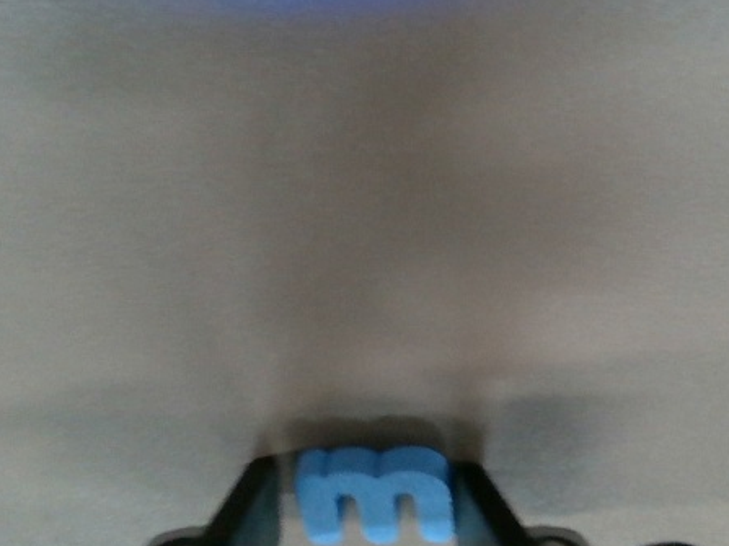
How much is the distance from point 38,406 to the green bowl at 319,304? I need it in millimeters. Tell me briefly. No green bowl in view, so I can't say.
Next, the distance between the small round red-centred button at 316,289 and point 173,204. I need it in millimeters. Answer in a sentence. This image doesn't seem to have a small round red-centred button in it.
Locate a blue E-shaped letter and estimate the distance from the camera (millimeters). 374,497, 138 millimeters
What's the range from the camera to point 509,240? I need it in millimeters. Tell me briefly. The depth at point 509,240 is 116 millimeters.
